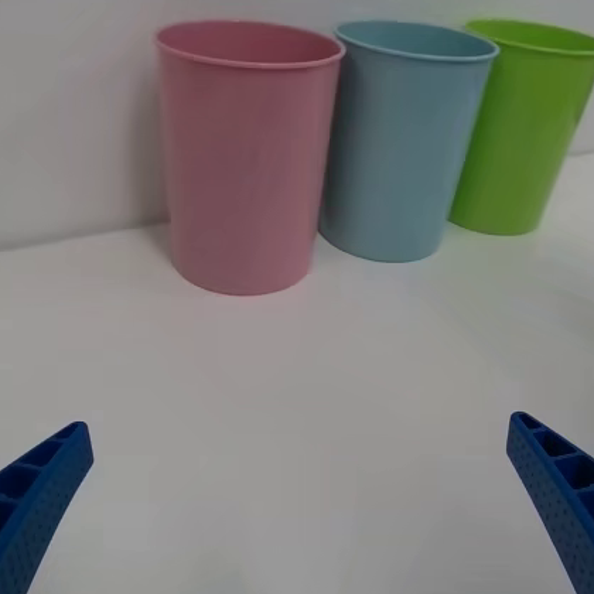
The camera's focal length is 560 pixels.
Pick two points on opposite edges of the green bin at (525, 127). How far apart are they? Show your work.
True size ≈ 25.9 cm
Edge pixels: (520, 234), (538, 22)
Size in the image = √((538 - 520)² + (234 - 22)²) = 213 px
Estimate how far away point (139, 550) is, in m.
0.329
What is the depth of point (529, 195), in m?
0.672
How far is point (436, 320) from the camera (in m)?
0.544
